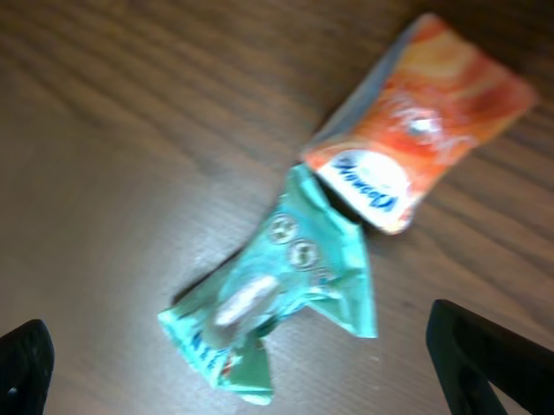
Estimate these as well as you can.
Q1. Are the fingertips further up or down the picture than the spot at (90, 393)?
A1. up

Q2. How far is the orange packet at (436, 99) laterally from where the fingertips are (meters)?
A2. right: 0.08 m

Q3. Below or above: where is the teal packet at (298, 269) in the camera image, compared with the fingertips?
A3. above

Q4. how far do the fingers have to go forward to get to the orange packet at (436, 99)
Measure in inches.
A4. 3 in

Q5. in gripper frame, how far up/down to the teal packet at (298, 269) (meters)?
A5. down: 0.02 m

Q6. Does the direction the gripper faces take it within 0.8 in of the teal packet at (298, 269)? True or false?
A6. false

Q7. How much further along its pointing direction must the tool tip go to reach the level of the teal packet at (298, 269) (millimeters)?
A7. 63 mm

